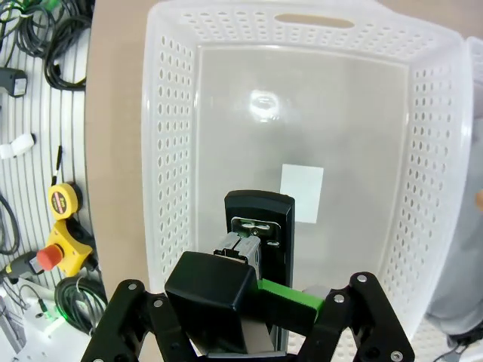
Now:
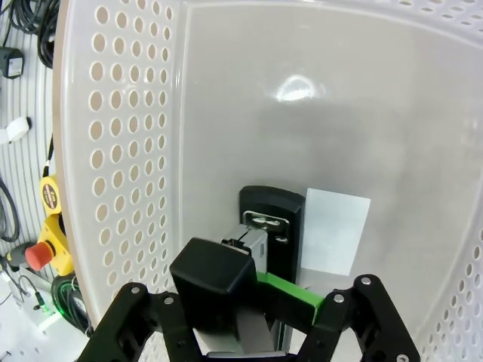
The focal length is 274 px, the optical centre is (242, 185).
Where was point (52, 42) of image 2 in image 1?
[57, 65]
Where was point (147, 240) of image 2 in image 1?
[177, 207]
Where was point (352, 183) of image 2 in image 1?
[311, 160]
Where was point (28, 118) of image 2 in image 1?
[32, 134]
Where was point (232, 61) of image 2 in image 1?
[231, 87]
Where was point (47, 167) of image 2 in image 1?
[55, 176]
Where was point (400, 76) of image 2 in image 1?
[337, 91]
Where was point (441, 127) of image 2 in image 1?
[367, 120]
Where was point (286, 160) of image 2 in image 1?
[268, 148]
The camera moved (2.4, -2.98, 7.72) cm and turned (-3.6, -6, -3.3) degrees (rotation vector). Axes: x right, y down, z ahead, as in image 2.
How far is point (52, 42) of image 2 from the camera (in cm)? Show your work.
In image 1: (57, 65)
Lens distortion: too large to triangulate
Estimated depth ≈ 31.4 cm
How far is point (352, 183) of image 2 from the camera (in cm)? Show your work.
In image 1: (311, 160)
Lens distortion: too large to triangulate
Estimated depth ≈ 13.7 cm
